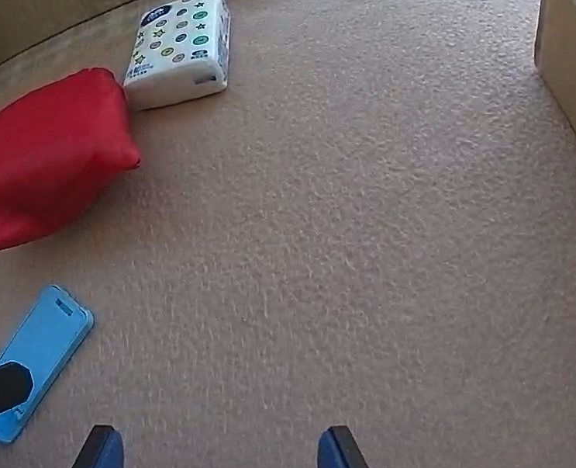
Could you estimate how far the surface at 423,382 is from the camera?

6.4in.

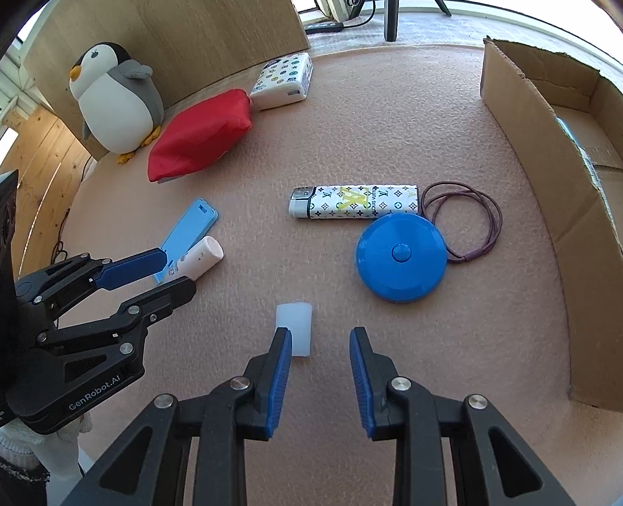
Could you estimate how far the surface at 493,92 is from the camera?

5.3in.

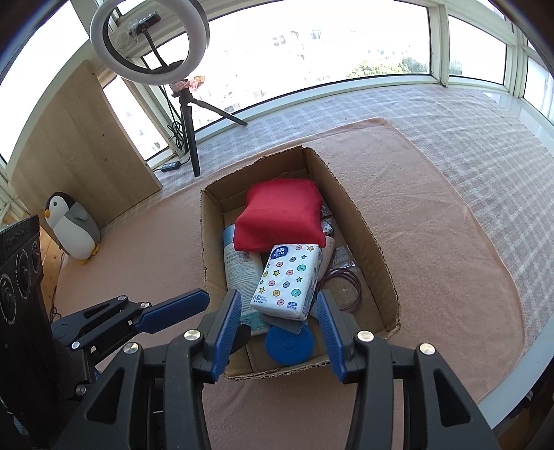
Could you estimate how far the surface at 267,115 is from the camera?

19.2in.

